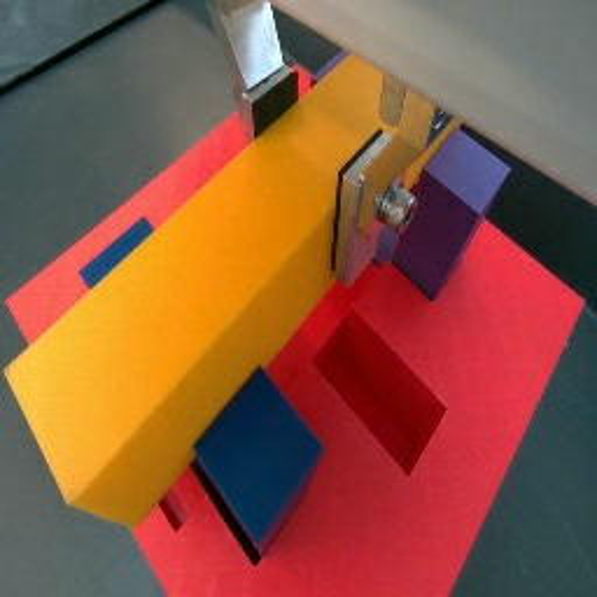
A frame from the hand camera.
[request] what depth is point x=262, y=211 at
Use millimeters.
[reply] 115
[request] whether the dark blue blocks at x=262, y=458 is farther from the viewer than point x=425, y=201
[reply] no
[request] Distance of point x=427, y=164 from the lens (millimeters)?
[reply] 168
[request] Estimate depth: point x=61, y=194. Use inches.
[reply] 11.5
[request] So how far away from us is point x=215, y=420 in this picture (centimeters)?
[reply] 11.9
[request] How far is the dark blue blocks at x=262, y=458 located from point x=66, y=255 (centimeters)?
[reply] 16.1
